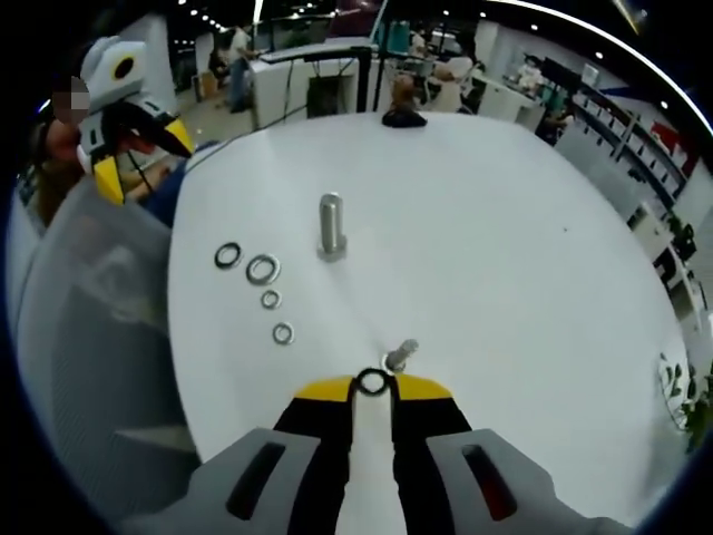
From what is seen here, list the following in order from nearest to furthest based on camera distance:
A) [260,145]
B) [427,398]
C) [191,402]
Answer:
1. [427,398]
2. [191,402]
3. [260,145]

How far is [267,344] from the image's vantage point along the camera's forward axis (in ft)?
0.595

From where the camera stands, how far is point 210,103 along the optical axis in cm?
319.1

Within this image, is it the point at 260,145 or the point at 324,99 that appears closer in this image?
the point at 260,145

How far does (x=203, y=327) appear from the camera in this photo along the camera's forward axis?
18.1cm

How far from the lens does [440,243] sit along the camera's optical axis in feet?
0.850

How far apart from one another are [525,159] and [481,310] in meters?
0.514

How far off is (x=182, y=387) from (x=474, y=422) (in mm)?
259

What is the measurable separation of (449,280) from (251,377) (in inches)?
8.19

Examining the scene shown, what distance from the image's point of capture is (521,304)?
0.726ft

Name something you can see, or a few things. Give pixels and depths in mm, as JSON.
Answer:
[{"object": "washer", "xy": [370, 382], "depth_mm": 165}]

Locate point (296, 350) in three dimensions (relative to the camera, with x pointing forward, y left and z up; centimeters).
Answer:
(18.1, 5.6, -6.5)

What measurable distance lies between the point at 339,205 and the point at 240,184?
0.212 metres

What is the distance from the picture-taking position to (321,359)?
0.589 feet

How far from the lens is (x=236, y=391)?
15.5 cm

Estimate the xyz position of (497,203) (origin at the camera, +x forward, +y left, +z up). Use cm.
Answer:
(32.1, -21.0, 10.8)

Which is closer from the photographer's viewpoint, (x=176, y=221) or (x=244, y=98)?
(x=176, y=221)

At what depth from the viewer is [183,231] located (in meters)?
0.245
